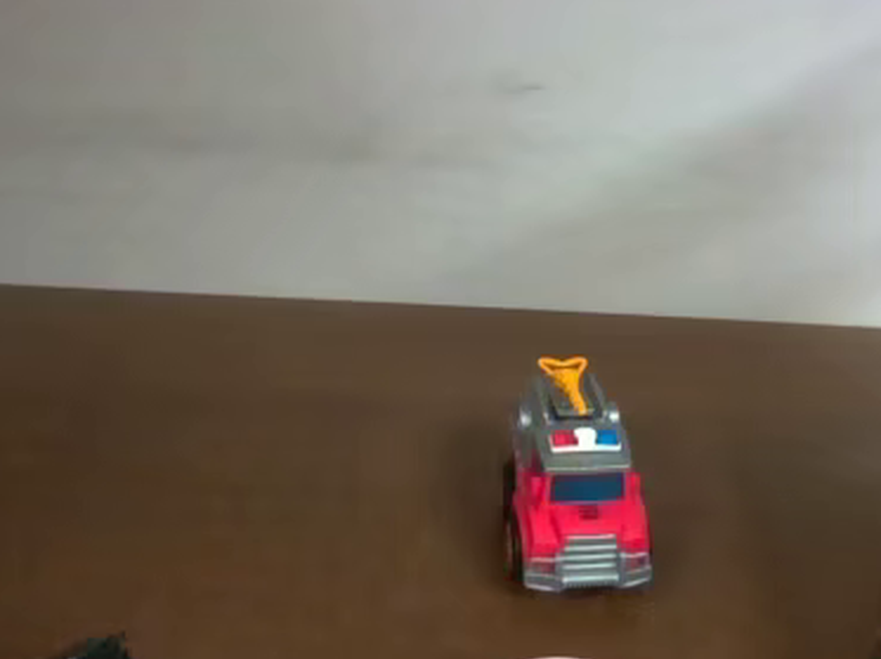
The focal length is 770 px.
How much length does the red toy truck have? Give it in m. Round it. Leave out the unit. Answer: 0.11
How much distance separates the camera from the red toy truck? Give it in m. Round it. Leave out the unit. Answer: 0.33
